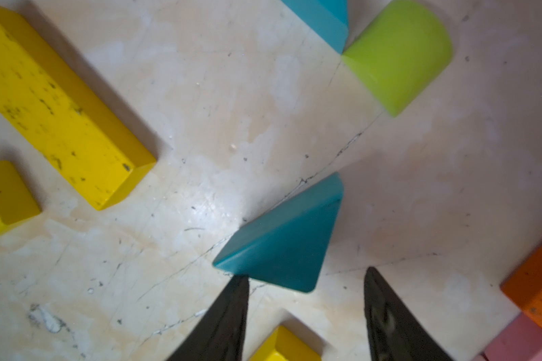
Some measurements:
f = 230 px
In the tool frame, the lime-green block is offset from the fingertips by 36 millimetres to the right, 81 millimetres up and 30 millimetres forward.
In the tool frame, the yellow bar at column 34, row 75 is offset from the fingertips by 113 millimetres to the left, 73 millimetres up and 36 millimetres forward.
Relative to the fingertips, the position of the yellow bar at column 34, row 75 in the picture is higher.
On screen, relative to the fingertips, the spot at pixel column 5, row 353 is lower.
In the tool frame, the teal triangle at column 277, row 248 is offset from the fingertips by 10 millimetres to the left, 20 millimetres up and 1 millimetre back.
